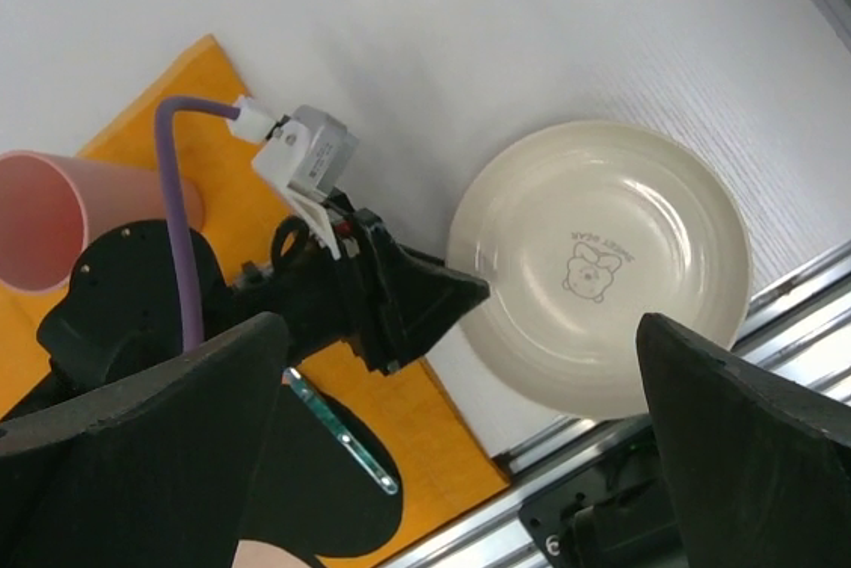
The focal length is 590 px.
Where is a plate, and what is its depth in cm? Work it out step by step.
Location: (596, 225)
Opposite edges: (480, 357), (711, 172)
Apparent size = √((711 - 480)² + (357 - 172)²) = 296 px
Real size ≈ 20.0 cm
Distance = focal length × real size / apparent size = 590 × 20.0 / 296 = 39.9 cm
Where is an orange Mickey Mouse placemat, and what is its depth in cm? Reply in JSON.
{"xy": [448, 475], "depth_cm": 44.9}
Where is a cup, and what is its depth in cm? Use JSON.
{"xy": [53, 203], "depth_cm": 39.7}
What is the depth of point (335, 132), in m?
0.304
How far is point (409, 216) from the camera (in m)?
0.436
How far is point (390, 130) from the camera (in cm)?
43.2
